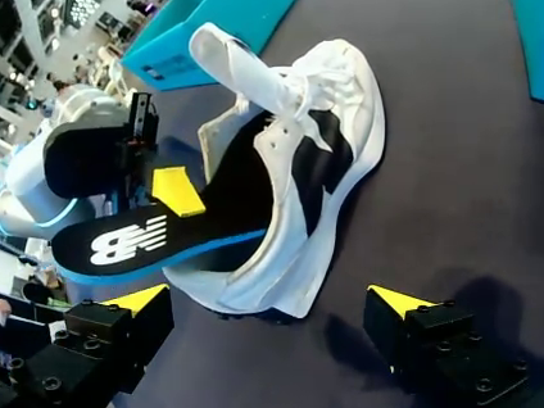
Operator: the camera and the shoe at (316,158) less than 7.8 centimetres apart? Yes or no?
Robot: No
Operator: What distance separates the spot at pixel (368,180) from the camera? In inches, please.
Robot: ~9.2 inches
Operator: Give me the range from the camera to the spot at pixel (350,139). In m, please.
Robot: ~0.205 metres
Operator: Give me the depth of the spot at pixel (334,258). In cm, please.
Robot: ~22.9 centimetres
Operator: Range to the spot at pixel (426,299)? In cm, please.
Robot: ~17.2 centimetres
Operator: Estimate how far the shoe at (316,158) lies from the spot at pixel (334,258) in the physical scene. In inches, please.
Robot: ~3.6 inches
